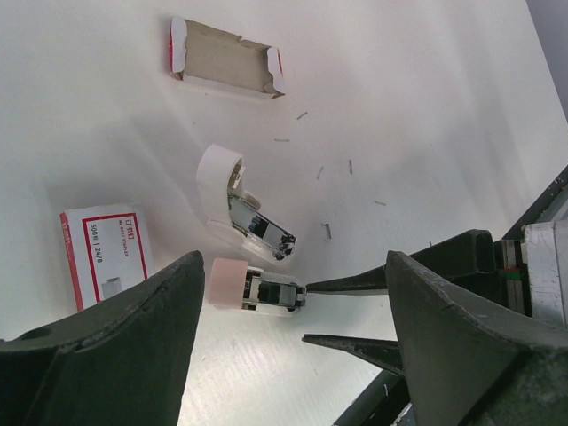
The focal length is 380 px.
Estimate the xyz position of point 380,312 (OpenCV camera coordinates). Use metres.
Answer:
(0.080, 0.082, 0.312)

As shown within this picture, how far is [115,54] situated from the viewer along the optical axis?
227 mm

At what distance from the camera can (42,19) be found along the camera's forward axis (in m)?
0.21

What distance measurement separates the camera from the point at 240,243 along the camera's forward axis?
0.24 metres

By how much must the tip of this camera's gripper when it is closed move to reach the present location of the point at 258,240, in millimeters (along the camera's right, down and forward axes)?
(-20, -2, 91)

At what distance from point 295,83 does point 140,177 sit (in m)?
0.14

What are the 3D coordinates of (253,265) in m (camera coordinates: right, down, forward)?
(-0.020, 0.035, 0.256)

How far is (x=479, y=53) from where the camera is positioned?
1.535 feet

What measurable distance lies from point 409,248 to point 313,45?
0.19 m

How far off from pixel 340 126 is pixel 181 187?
147mm

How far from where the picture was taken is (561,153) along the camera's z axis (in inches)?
22.25

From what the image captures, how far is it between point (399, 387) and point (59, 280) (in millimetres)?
267

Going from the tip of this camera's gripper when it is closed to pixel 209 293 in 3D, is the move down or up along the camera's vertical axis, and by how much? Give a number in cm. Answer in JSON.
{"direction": "down", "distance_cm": 3.0}

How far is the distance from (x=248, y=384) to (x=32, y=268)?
0.456 ft

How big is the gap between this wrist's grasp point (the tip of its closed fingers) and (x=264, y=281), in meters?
0.10

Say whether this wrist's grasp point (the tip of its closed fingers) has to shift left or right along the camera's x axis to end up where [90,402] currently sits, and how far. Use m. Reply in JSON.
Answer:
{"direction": "left", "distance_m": 0.039}

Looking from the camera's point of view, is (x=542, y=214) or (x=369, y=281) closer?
(x=369, y=281)

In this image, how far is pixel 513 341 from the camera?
0.06 metres

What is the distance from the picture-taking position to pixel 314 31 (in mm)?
317

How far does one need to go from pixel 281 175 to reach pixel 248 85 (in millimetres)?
67

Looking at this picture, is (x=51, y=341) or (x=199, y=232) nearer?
(x=51, y=341)

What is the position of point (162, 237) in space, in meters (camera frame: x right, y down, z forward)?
(-0.070, 0.014, 0.226)

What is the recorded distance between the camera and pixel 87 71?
0.22 metres

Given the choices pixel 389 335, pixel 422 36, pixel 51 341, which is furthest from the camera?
pixel 422 36

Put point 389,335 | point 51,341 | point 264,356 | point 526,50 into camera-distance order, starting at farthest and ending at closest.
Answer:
1. point 526,50
2. point 389,335
3. point 264,356
4. point 51,341

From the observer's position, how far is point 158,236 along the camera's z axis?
22.5 centimetres

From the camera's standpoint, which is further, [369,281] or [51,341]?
[369,281]
